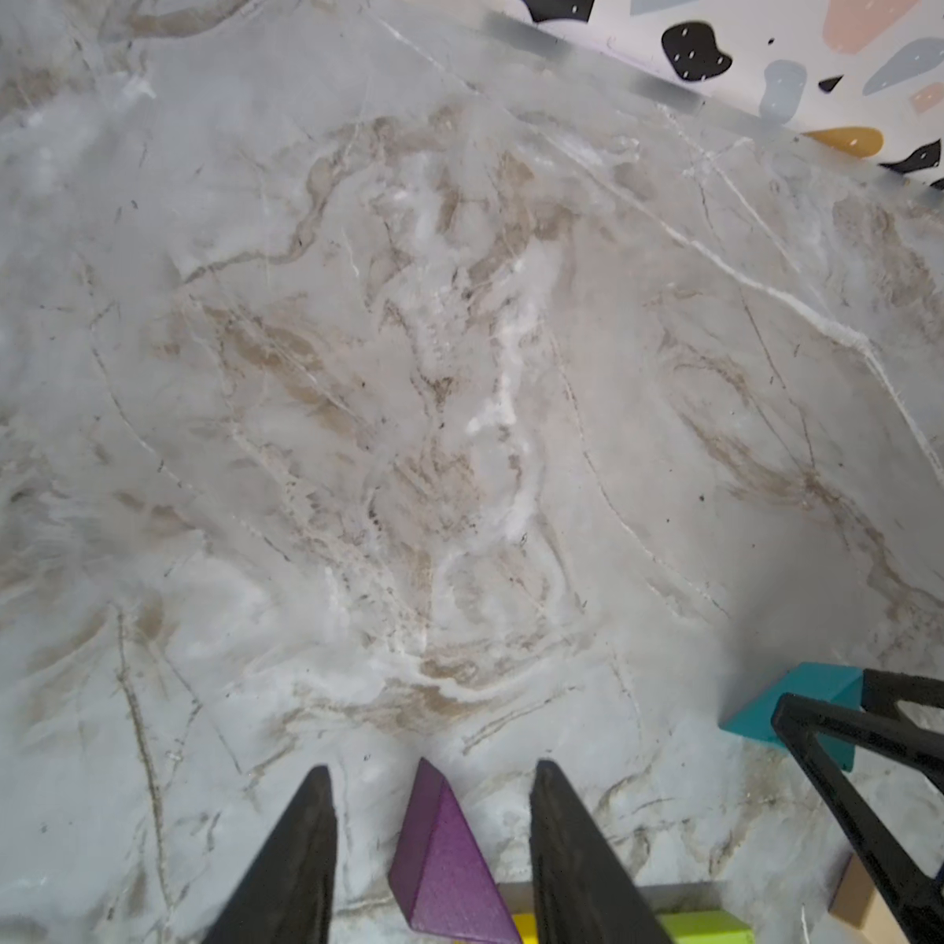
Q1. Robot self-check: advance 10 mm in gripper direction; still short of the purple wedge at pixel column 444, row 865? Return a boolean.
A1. true

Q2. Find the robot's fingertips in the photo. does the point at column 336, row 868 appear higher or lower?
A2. lower

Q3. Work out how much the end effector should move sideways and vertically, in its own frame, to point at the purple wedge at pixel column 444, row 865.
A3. right 3 mm, then down 85 mm

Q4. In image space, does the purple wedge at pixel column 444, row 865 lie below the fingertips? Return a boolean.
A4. true

